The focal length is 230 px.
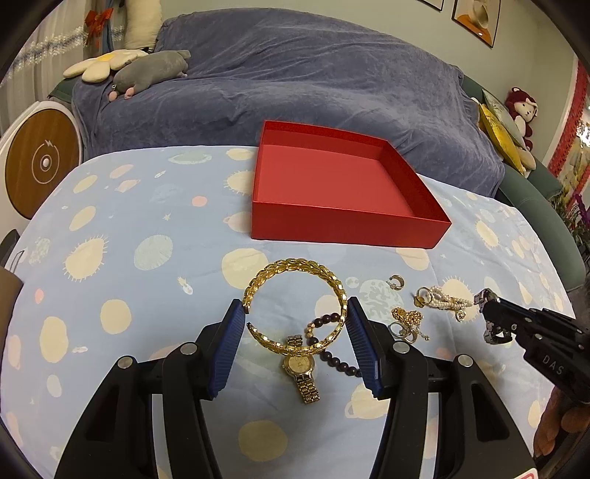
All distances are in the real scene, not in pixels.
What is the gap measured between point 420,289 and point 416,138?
2.766ft

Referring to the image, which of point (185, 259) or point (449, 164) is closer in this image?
point (185, 259)

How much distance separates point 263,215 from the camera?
0.21m

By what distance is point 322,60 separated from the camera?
0.87 m

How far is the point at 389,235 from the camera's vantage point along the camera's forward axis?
24.9 cm

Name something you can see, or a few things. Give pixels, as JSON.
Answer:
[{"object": "gold bangle", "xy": [295, 302]}]

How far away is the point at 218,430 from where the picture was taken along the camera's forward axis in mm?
116

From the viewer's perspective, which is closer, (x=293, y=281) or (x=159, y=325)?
(x=159, y=325)

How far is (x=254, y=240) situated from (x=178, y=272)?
0.280 feet

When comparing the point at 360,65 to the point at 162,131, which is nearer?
the point at 162,131

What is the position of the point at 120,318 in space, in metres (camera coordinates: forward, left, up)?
(0.153, 0.158, -0.064)

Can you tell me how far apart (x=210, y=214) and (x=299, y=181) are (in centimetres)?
14.0

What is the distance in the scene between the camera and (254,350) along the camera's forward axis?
0.540 feet

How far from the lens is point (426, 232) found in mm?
248

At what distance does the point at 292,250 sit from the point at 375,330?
0.530ft

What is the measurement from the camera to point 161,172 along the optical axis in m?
0.30

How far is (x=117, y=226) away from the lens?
0.22 m

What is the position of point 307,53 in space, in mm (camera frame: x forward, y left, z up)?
(851, -57, 991)
